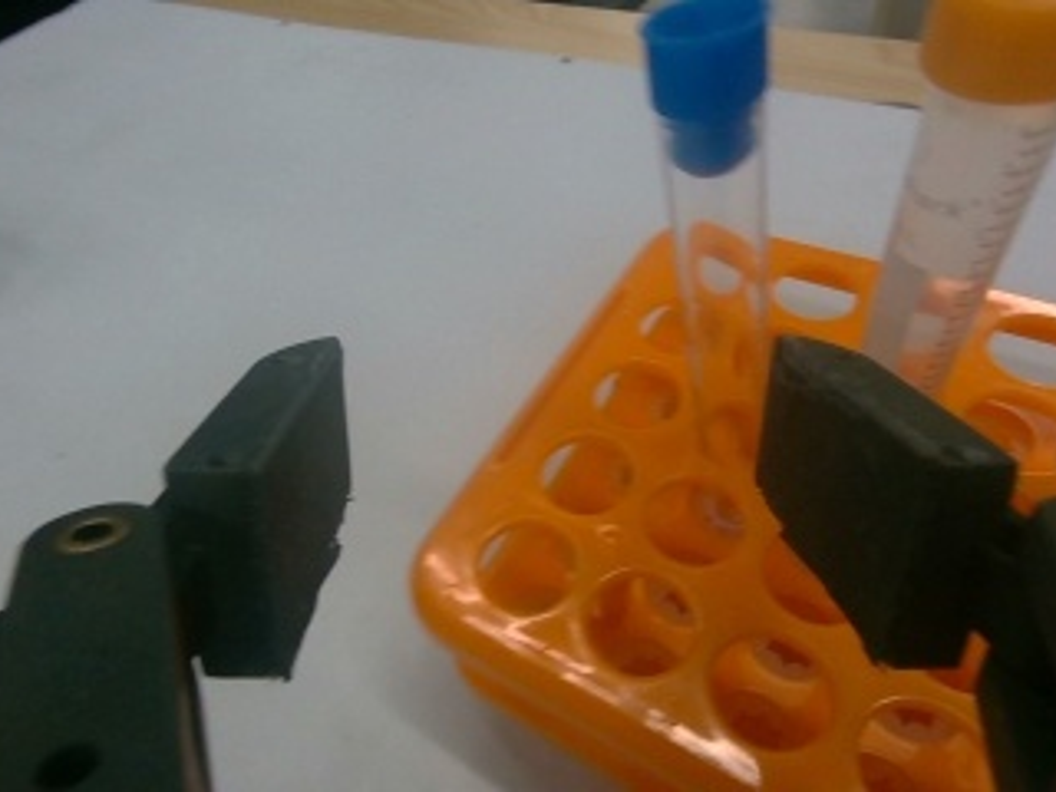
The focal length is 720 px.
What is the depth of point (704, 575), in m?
0.124
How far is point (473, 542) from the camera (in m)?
0.136
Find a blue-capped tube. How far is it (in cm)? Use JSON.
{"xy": [730, 176], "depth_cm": 10.1}
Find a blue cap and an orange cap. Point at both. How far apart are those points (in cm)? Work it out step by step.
Blue cap: pixel (730, 70), depth ≈ 8.9 cm
Orange cap: pixel (1011, 51), depth ≈ 7.8 cm
Gap across the image ≈ 2.8 cm
Depth gap = 8.9 - 7.8 = 1.1 cm
Straight-line distance = √(gap across the image² + depth gap²) = √(2.8² + 1.1²) = 3.0 cm
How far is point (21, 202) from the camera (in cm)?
34.3
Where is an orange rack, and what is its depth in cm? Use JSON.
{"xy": [635, 618], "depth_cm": 12.5}
